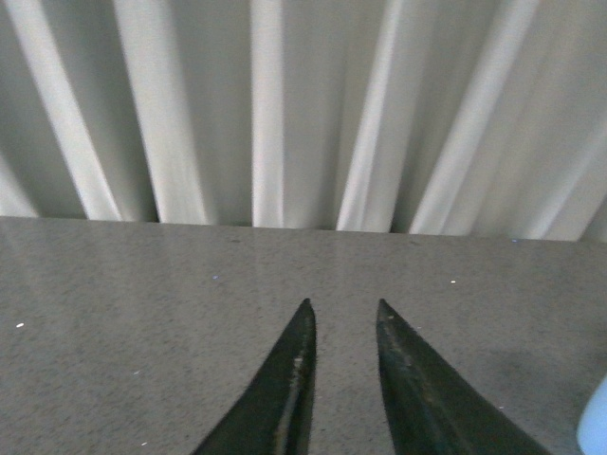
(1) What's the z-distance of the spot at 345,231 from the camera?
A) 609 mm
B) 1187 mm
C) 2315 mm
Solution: A
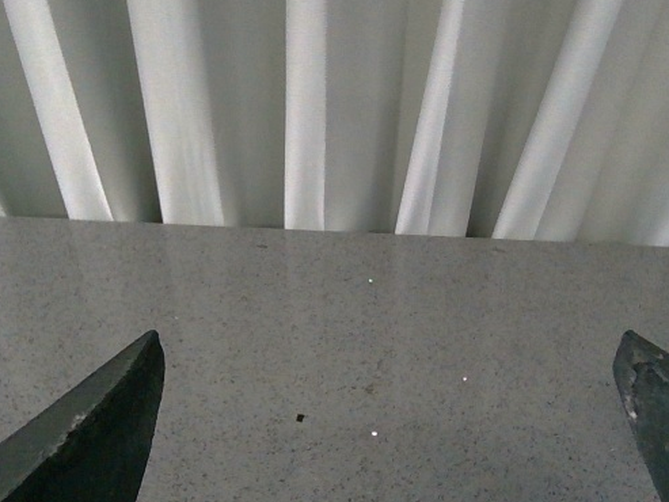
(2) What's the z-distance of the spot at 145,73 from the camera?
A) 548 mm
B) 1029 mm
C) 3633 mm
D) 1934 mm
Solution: A
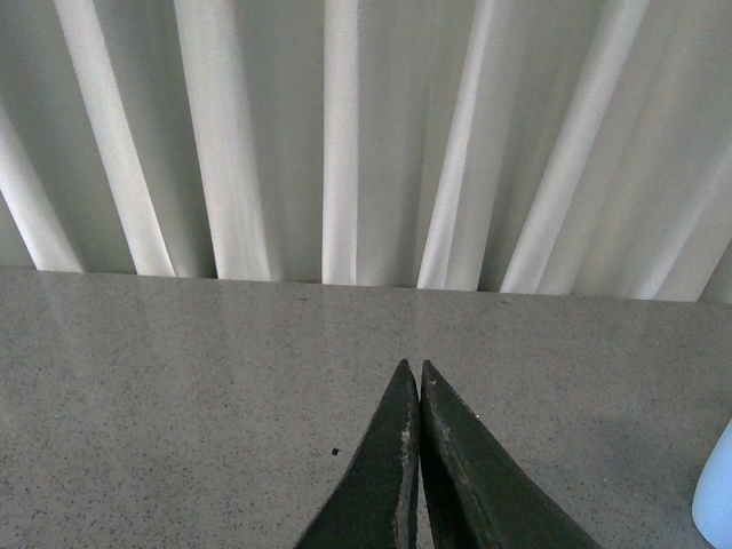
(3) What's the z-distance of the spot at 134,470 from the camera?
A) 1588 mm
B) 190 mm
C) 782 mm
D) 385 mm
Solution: D
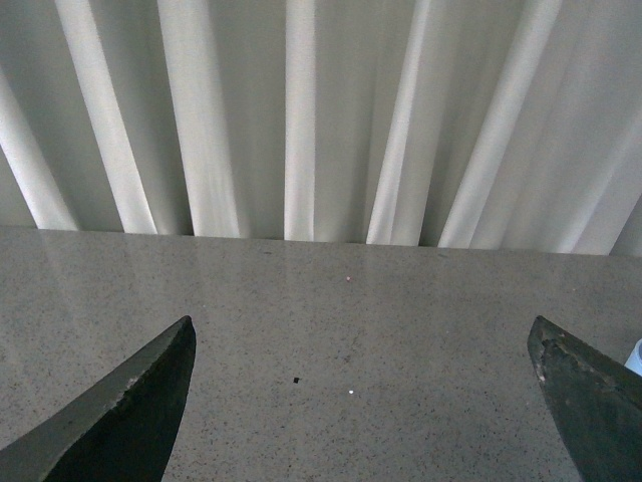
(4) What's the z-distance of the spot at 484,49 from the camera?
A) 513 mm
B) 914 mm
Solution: A
